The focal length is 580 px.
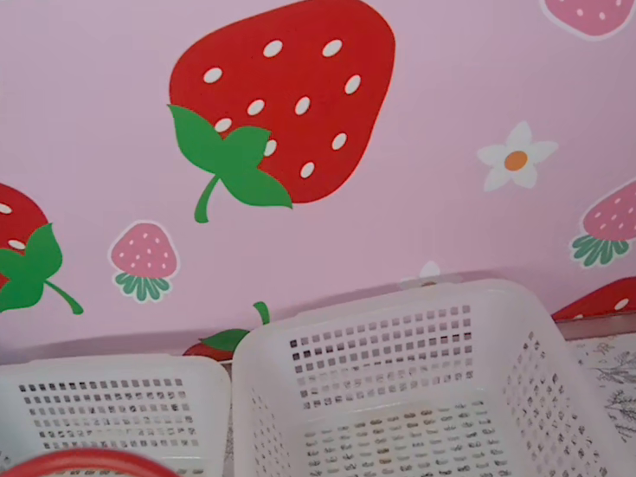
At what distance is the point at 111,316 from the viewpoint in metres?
0.598

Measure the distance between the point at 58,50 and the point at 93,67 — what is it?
27mm

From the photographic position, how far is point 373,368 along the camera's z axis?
0.544 m

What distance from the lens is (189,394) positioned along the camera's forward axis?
0.509 m

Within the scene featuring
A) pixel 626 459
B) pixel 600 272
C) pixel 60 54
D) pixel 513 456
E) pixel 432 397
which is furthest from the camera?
pixel 600 272

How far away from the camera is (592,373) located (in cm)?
56.7

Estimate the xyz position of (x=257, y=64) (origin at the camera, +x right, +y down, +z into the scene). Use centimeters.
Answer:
(-4.9, -12.4, 44.8)

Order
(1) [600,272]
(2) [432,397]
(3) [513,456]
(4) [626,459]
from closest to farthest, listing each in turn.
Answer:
(4) [626,459] < (3) [513,456] < (2) [432,397] < (1) [600,272]

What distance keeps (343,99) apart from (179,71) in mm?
130

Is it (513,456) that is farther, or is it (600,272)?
(600,272)

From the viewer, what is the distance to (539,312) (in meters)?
0.493

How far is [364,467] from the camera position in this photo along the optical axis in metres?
0.518

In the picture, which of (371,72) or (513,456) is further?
(513,456)

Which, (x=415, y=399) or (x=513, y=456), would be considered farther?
(x=415, y=399)

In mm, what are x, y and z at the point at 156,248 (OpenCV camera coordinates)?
(-159, 9, 547)

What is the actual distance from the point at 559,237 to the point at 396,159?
18.0 cm

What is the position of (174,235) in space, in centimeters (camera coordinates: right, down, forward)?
(-13.8, -0.2, 53.9)

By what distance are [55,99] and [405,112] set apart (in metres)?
0.281

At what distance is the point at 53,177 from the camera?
0.493 metres

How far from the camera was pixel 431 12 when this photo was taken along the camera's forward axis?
433 mm

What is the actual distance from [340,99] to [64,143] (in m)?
0.232

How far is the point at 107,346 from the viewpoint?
624mm

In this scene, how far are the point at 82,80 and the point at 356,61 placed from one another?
212mm
